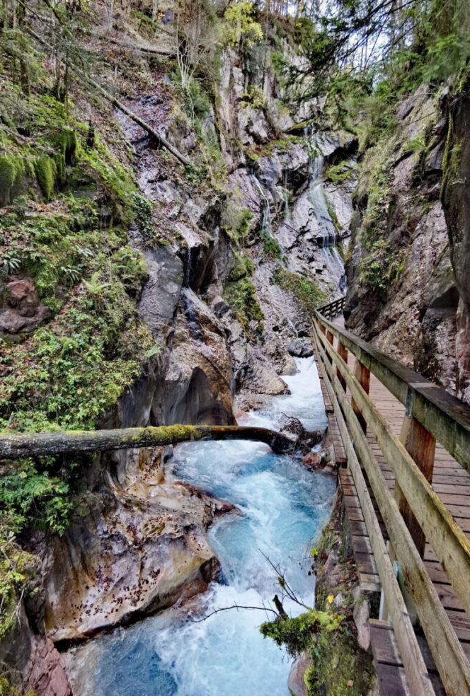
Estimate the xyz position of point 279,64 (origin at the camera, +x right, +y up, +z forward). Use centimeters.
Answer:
(58, 365, 429)

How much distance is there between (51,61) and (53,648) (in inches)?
550

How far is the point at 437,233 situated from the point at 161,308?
6.61 m

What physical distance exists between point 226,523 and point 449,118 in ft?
23.7

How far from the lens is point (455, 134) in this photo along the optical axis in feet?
11.0

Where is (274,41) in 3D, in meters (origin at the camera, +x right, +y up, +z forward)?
(2.55, 19.55, 21.25)

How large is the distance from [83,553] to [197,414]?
16.0 ft

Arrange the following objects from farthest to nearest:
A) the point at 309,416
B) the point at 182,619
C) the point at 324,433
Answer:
the point at 309,416 > the point at 324,433 > the point at 182,619

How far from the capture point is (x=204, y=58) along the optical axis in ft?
48.9

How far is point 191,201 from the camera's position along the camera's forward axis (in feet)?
37.8

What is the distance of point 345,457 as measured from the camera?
4.57m

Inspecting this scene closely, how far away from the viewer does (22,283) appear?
553 cm

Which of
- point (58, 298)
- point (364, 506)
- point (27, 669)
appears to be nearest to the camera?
point (364, 506)

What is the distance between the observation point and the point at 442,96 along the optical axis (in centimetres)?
674

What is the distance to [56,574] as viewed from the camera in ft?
14.1

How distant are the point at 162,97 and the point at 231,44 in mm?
11241

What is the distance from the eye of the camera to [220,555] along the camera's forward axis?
5.77 meters

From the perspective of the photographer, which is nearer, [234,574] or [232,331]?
[234,574]

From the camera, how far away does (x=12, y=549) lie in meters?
3.74

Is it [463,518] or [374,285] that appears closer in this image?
[463,518]

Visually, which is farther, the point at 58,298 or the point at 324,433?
the point at 324,433

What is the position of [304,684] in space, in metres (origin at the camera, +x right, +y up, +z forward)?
(0.73, -3.51, 3.38)

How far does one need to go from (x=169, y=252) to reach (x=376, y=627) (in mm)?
8542
